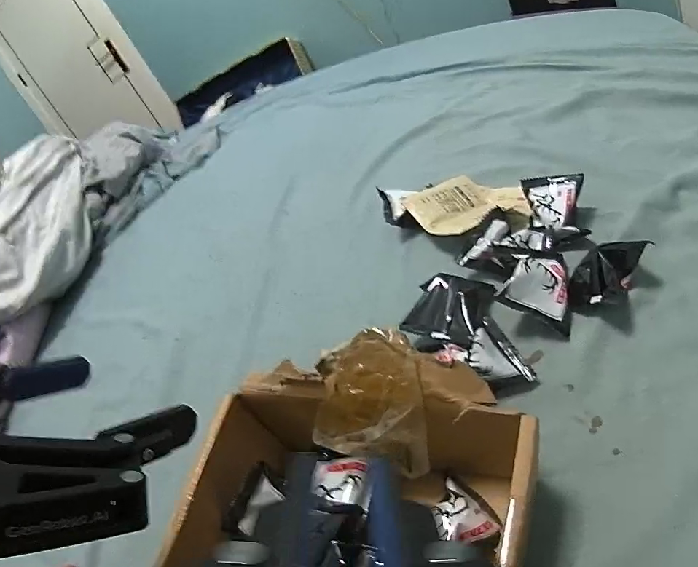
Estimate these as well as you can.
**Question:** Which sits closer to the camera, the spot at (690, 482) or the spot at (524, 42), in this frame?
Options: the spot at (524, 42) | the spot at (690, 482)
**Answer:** the spot at (690, 482)

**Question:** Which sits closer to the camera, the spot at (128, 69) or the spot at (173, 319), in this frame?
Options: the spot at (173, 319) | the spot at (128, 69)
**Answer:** the spot at (173, 319)

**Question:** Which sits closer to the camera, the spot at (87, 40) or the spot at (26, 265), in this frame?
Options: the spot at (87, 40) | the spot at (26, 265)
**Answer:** the spot at (26, 265)

